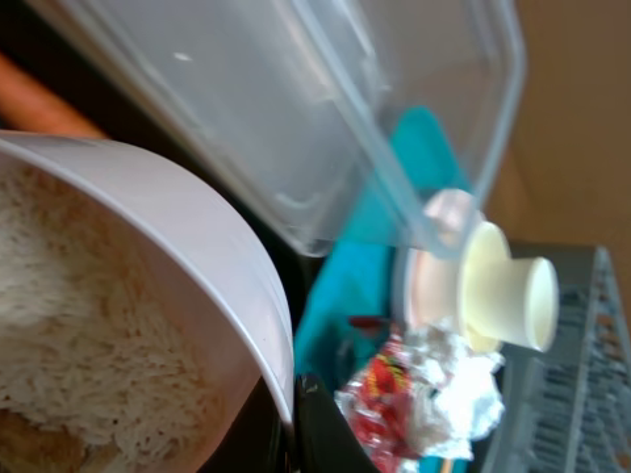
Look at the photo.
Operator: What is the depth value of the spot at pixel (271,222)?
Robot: 25.9 cm
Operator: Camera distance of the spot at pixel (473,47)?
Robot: 30.3 cm
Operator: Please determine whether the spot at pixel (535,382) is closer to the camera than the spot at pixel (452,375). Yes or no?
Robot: No
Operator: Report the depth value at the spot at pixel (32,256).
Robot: 10.6 cm
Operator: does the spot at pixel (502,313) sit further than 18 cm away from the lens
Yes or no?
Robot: Yes
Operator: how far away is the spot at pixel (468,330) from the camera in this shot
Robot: 37.9 cm
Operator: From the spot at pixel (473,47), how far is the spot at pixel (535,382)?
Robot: 35.4 cm
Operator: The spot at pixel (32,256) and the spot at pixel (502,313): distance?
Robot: 33.3 cm
